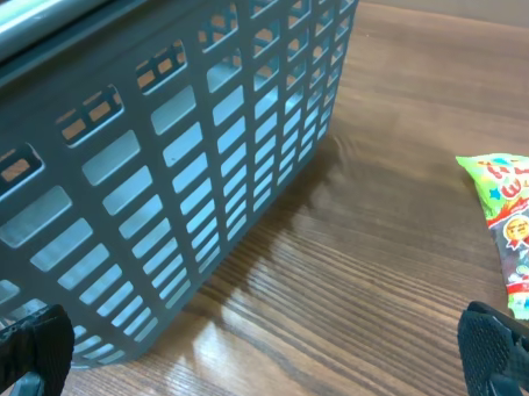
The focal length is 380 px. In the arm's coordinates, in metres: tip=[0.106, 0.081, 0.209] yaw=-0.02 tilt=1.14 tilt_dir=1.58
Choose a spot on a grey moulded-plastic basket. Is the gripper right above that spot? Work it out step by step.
Grey moulded-plastic basket: pixel (155, 180)
Going straight down, the gripper lands: below the picture
Gap right in the picture ≈ -0.058 m
Gap up in the picture ≈ 0.087 m
Picture right, in the arm's axes = (cos(yaw), sin(yaw)) = (cos(-0.02), sin(-0.02)) = (1.000, -0.020)
Picture up, in the arm's axes = (-sin(yaw), cos(yaw)) = (0.020, 1.000)
Move = gap right × picture right + gap up × picture up = -0.058 × (1.000, -0.020) + 0.087 × (0.020, 1.000) = (-0.056, 0.088) m
New position = tip + move = (0.106, 0.081) + (-0.056, 0.088) = (0.050, 0.169) m
Length of the move = √((-0.056)² + 0.088²) = 0.104 m
Lined up (within 0.02 m)? 0.104 ≥ 0.02, so no
